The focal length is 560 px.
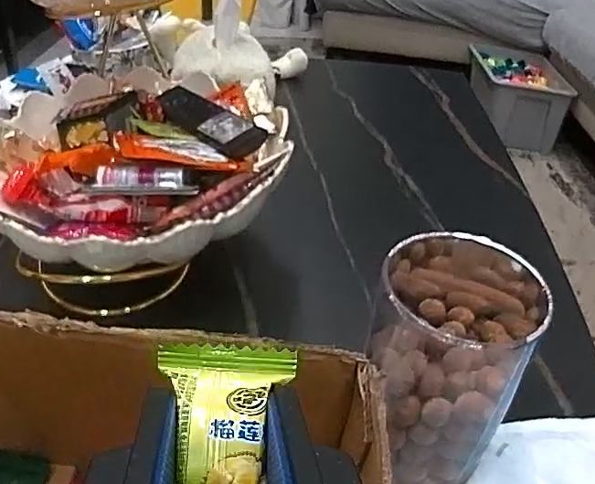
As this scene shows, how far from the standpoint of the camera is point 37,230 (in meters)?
0.38

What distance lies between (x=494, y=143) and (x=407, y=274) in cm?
48.8

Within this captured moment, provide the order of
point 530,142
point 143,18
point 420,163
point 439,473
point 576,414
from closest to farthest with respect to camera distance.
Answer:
point 439,473, point 576,414, point 420,163, point 143,18, point 530,142

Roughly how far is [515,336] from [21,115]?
46.3 cm

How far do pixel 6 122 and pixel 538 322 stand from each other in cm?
46.7

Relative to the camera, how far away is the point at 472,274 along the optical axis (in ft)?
1.05

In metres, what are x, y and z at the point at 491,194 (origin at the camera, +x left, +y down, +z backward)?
(-0.225, -0.054, -0.624)

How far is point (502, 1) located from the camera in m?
1.55

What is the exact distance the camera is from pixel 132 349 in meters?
0.23

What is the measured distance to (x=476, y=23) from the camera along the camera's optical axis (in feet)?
5.24

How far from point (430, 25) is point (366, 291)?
139.9 centimetres

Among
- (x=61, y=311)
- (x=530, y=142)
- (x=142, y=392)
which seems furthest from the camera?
(x=530, y=142)

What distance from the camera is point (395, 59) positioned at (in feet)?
5.76

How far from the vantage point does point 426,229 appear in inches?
22.03

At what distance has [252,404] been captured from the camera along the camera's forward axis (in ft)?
0.37

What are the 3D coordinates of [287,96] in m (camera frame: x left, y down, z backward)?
(0.012, -0.209, -0.794)

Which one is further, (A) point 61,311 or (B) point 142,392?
(A) point 61,311

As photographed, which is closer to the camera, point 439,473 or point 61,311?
point 439,473

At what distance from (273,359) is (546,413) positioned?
348 millimetres

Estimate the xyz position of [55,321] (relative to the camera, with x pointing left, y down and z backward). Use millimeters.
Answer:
(105, 35, -229)

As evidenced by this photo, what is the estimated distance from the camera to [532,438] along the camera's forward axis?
14.24 inches

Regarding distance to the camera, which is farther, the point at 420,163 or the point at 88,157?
the point at 420,163

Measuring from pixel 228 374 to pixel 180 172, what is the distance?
11.61 inches
